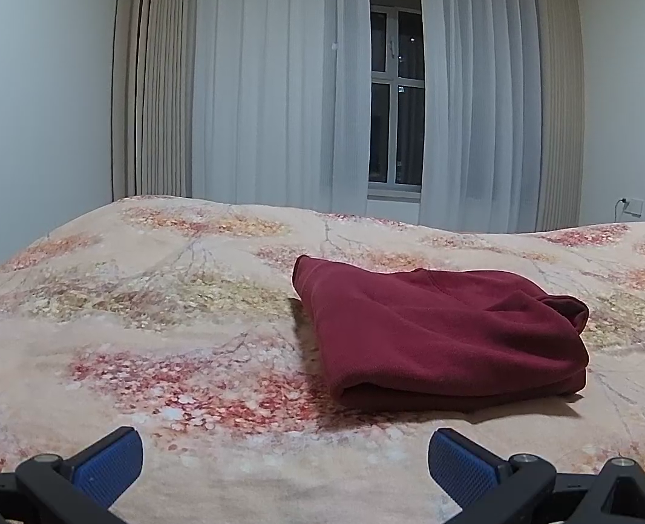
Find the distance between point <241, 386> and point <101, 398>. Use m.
0.093
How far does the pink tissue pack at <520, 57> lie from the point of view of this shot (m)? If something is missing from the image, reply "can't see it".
can't see it
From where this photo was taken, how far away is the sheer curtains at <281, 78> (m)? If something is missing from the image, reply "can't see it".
2.670
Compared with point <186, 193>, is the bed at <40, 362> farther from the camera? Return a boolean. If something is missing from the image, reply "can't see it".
False
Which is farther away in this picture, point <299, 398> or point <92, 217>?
point <92, 217>
